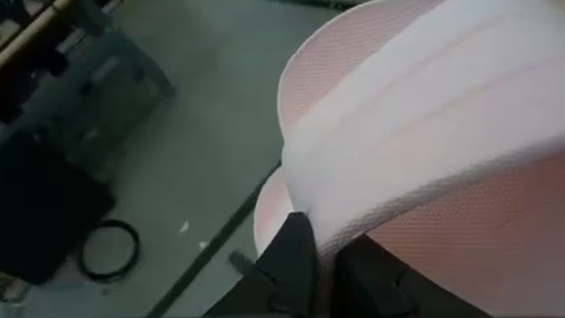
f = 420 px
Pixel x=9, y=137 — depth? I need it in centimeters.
Around 207.5 centimeters.
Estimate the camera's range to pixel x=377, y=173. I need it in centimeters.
Depth: 8.9 centimeters.
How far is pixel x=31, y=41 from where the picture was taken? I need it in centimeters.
Approximately 210.7 centimeters.
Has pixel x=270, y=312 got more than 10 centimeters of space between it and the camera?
Nope.
